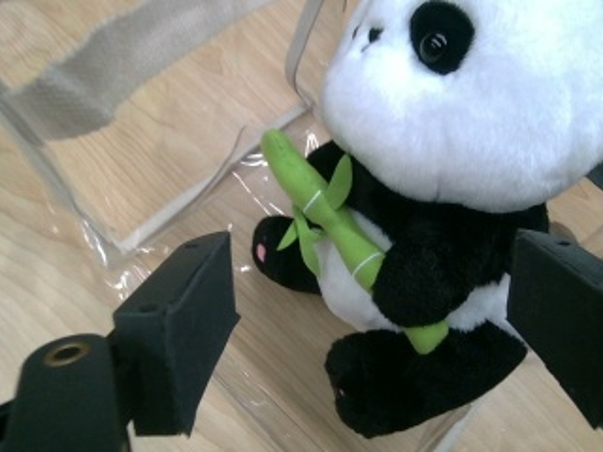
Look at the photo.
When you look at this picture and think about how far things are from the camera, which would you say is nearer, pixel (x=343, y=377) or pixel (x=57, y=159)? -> pixel (x=343, y=377)
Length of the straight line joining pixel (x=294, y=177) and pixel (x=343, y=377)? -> 8.9 centimetres
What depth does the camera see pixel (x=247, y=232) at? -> 29.5 centimetres
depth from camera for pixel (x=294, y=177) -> 18.6 centimetres
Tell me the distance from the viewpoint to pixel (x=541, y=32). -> 11.9 centimetres
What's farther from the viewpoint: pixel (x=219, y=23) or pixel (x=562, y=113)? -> pixel (x=219, y=23)
